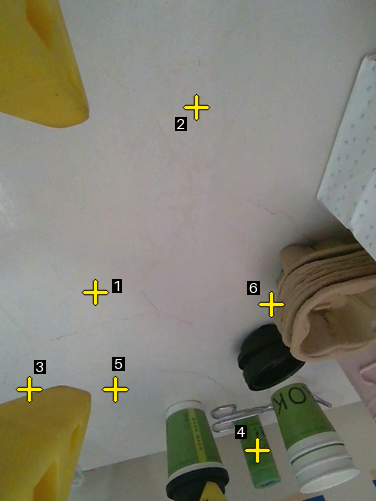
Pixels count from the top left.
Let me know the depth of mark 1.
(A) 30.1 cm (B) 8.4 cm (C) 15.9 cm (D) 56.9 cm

A

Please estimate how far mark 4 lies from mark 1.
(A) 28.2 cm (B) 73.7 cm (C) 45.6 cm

C

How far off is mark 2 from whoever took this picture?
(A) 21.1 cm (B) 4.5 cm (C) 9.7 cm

A

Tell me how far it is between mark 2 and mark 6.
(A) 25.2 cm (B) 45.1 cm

A

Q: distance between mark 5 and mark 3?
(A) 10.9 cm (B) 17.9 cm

A

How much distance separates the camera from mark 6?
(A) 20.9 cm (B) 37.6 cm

B

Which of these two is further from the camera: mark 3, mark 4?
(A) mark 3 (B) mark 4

B

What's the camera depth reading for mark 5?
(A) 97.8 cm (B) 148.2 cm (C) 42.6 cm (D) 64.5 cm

C

